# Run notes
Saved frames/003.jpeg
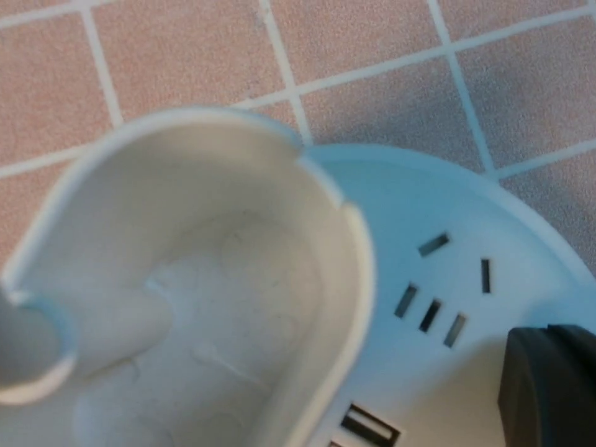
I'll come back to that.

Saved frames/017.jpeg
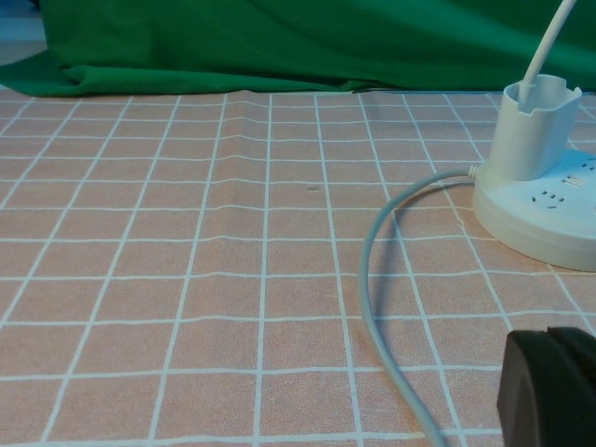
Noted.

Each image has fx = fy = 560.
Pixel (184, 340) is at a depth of 30.9cm.
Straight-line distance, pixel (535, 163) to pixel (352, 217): 13.1cm.
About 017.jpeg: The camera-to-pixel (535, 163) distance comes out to 37.4cm.
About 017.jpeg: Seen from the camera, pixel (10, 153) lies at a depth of 48.3cm.
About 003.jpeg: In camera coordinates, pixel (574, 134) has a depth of 14.1cm.
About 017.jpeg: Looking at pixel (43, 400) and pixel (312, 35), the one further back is pixel (312, 35).
